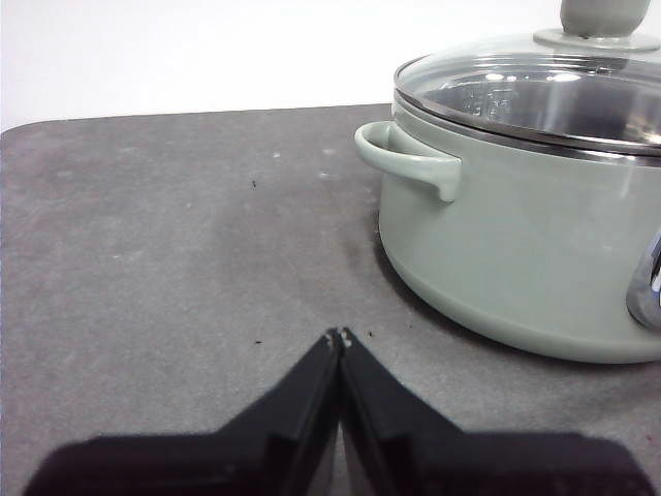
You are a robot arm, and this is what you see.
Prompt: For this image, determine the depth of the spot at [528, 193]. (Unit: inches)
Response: About 8.8 in

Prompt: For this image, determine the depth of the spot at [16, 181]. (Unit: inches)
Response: About 20.0 in

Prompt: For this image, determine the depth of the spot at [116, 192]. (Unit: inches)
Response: About 19.1 in

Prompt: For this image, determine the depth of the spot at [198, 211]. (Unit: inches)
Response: About 17.8 in

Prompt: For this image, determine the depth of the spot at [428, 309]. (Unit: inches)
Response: About 12.8 in

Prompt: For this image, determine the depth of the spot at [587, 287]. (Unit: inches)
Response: About 9.1 in

